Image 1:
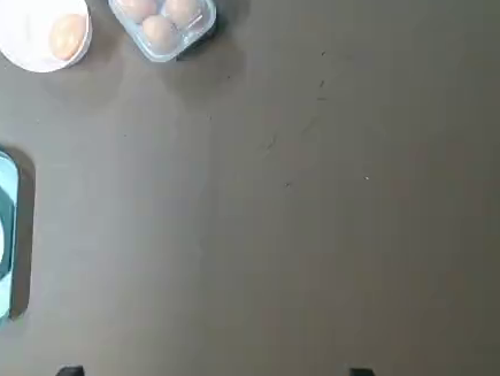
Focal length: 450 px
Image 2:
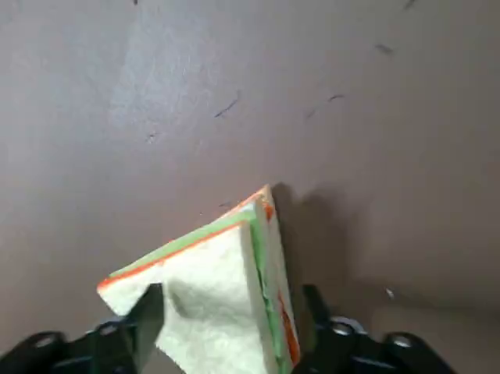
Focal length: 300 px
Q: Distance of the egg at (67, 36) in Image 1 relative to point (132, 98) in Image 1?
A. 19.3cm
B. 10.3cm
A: B
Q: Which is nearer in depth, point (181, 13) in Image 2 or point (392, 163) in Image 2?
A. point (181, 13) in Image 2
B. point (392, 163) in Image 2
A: B
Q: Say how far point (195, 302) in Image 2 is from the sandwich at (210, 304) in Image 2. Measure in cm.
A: 0.8cm
